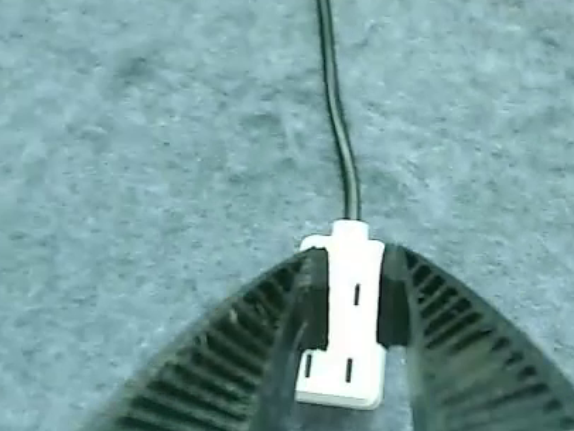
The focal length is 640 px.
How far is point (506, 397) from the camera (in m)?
0.087
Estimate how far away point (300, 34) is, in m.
0.233
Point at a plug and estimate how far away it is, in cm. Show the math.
Position in the image: (341, 375)
Endpoints: (339, 405), (345, 220)
Size in the image = √((345 − 339)² + (405 − 220)²) = 185 px
Physical size ≈ 5.2 cm
Distance from the camera = focal length × physical size / size in the image = 640 × 5.2 / 185 = 18.0 cm
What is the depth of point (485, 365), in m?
0.093
